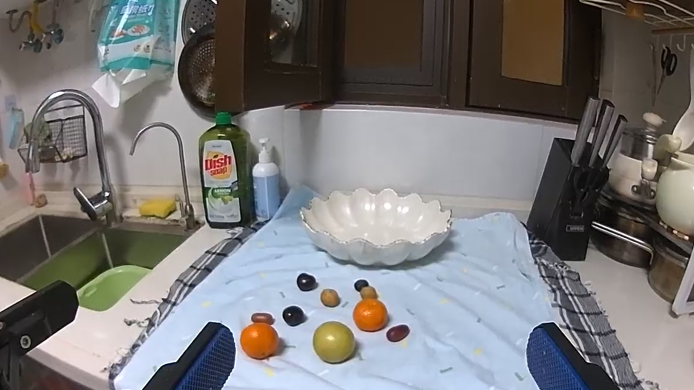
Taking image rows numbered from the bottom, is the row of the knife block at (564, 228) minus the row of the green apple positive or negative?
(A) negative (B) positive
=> B
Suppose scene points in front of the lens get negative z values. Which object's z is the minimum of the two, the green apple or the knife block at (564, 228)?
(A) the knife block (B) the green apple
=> A
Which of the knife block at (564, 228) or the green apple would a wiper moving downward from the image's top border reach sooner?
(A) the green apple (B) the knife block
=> B
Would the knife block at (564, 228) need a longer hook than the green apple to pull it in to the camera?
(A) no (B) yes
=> B
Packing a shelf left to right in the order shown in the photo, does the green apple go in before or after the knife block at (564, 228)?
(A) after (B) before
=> B
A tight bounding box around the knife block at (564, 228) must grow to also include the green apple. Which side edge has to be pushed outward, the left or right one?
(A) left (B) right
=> A
